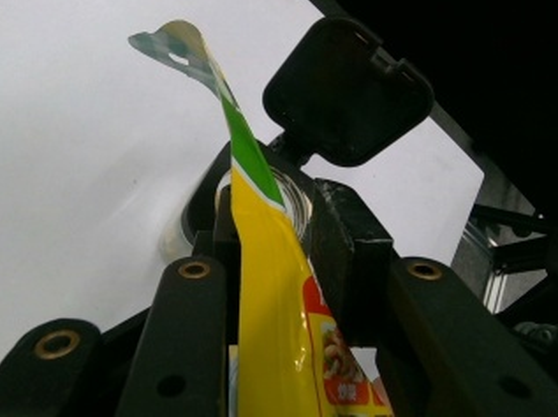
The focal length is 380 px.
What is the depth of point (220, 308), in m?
0.07
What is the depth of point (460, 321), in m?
0.06
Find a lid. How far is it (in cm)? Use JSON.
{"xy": [349, 92], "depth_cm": 19.7}
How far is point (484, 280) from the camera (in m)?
1.38
